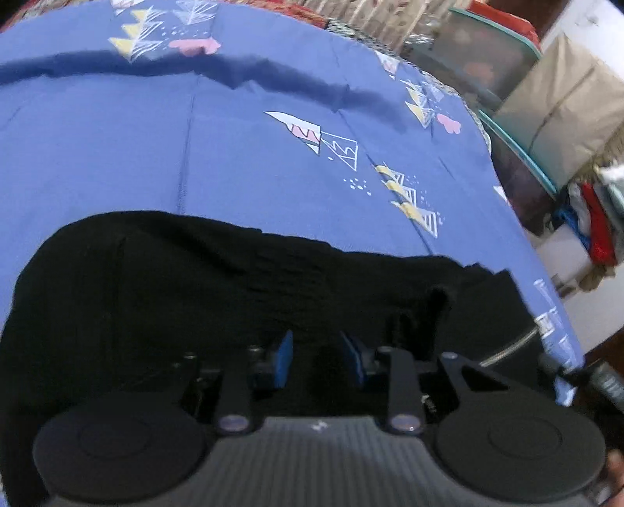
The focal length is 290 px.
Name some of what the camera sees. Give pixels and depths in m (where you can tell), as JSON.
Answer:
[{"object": "black pants", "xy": [195, 281]}, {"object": "beige covered box", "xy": [566, 109]}, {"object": "blue patterned bedspread", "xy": [234, 156], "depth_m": 0.270}]

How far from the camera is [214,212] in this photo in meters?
0.22

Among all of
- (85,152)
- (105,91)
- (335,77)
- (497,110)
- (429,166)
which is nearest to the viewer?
(85,152)

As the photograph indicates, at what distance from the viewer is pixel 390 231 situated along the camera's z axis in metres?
0.30

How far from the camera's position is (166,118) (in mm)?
265

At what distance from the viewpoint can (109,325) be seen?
0.401 ft

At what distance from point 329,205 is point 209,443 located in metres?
0.26

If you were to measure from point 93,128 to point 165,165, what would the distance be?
0.365 feet

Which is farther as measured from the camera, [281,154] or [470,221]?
[470,221]

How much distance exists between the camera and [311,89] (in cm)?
42.2

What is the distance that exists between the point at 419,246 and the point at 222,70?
37.7 cm

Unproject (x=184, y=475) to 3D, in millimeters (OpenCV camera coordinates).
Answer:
(-26, 40, 42)

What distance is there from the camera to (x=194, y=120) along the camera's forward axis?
28.3cm

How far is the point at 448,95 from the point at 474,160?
8.33 inches

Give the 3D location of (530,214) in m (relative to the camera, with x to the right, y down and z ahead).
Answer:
(0.584, -0.152, 0.644)

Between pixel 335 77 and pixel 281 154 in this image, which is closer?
pixel 281 154

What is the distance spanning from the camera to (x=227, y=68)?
13.66 inches

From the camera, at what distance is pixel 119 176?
0.19 metres
